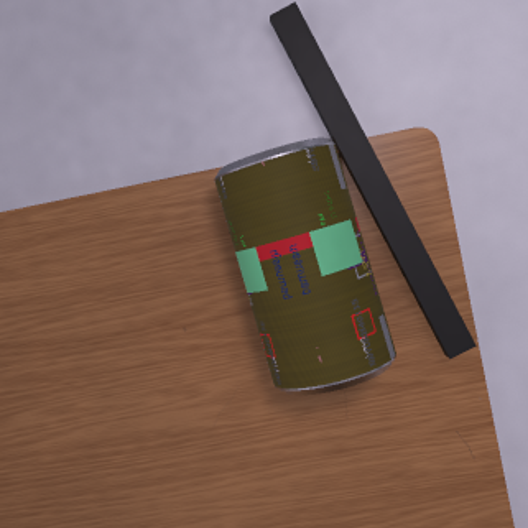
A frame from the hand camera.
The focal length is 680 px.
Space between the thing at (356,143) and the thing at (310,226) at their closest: 1.0cm
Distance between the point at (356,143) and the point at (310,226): 7.6cm
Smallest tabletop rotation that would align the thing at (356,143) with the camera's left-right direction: 63°
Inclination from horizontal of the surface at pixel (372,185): 1°
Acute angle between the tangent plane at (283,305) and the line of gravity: 61°
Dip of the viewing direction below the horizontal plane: 87°
